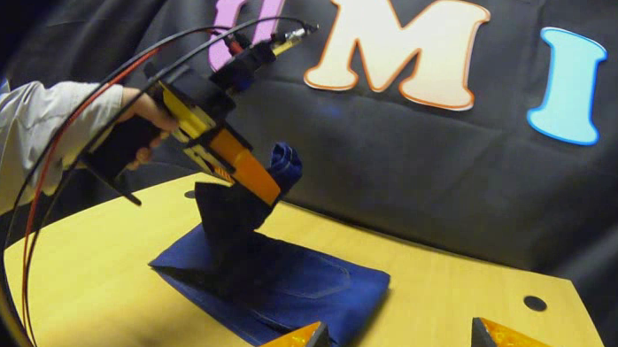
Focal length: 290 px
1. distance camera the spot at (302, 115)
64.2 cm
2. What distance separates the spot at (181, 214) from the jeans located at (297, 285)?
38.4 cm
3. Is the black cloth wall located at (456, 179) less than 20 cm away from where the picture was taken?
No
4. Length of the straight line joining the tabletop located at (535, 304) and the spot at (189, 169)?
106.1 cm
